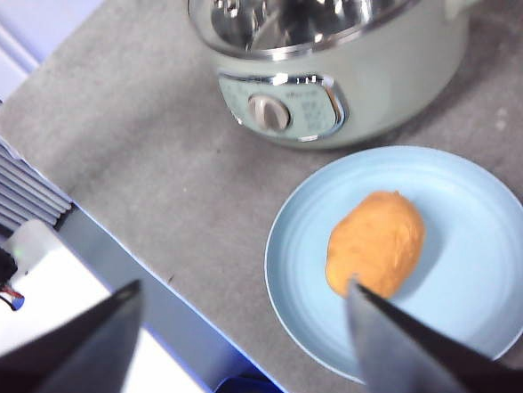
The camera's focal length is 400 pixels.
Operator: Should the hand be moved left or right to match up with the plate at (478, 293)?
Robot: right
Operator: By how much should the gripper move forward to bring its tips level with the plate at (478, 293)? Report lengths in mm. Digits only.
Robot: 138
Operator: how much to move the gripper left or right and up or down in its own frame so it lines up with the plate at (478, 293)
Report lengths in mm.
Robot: right by 171 and down by 90
